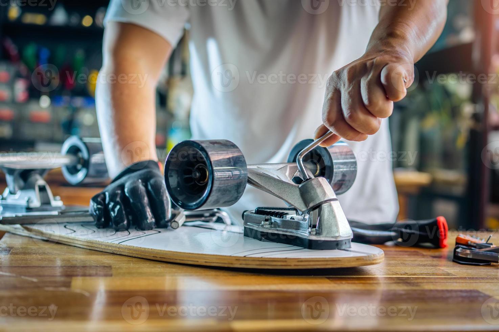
Between the black work glove and the spot at (326, 6), which is nearer the lens?
A: the black work glove B: the spot at (326, 6)
A
Between the spot at (313, 13) and the skateboard wheel near (205, 174), which is nearer the lens?
A: the skateboard wheel near (205, 174) B: the spot at (313, 13)
A
Is distance camera to the spot at (309, 11) smaller than 0.47 meters?
A: No B: Yes
A
Between the skateboard wheel near (205, 174) and the black work glove near (134, 199), what's the distance?
A: 0.122 meters B: 0.207 meters
A
Between the spot at (125, 133) and the spot at (309, 11), what's the distance?
A: 0.327 meters B: 0.219 meters
A
Is the spot at (125, 133) in excess of 0.47 meters from the lens?
A: No B: Yes
B
Measure the straight-line distance from the spot at (313, 13) to the spot at (326, 6).
A: 0.039 meters B: 0.021 meters
B
